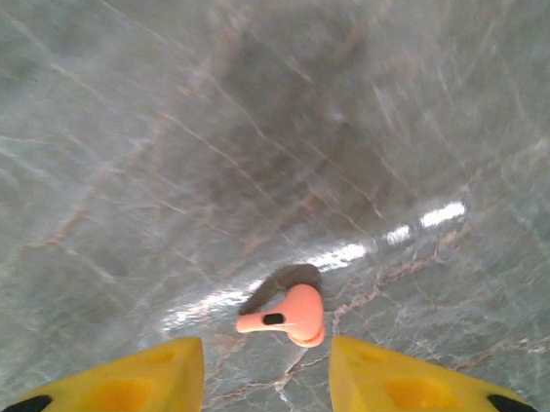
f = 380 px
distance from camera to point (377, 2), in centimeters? Approximately 9.7 cm.
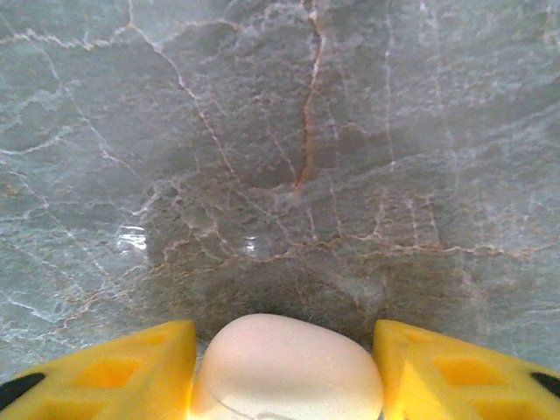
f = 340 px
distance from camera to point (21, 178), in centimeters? Approximately 7.6 cm.
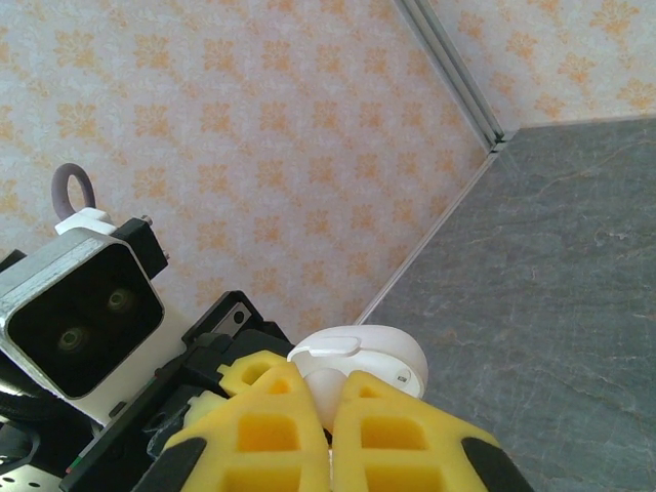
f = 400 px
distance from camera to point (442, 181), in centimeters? Approximately 84.3 cm.
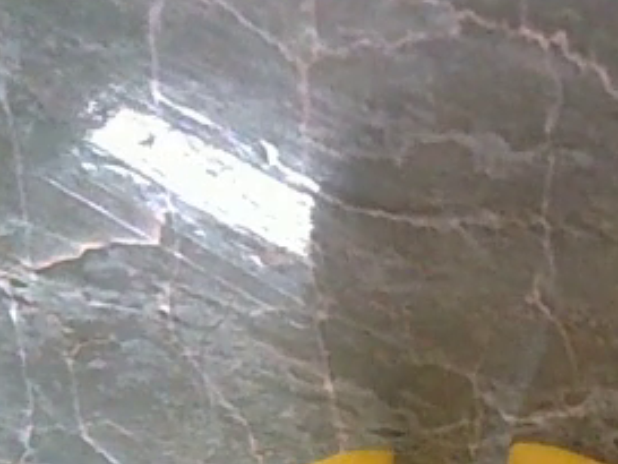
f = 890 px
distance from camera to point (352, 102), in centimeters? Approximately 7.8 cm.
